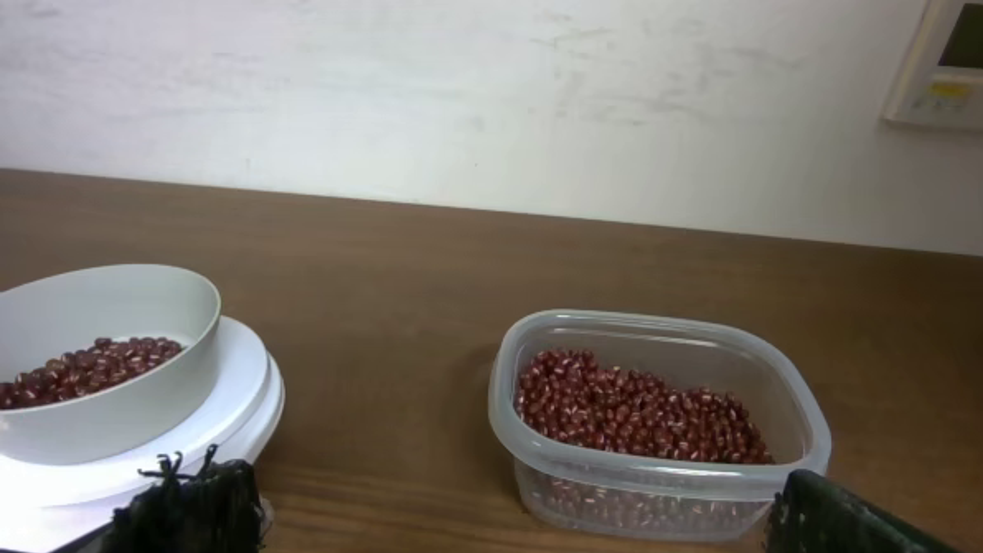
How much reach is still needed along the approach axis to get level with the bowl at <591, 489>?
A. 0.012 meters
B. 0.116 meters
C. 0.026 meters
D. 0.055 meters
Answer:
B
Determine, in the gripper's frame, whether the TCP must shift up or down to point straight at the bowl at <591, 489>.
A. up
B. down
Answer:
B
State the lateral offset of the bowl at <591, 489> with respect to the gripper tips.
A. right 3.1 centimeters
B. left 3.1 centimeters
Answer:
A
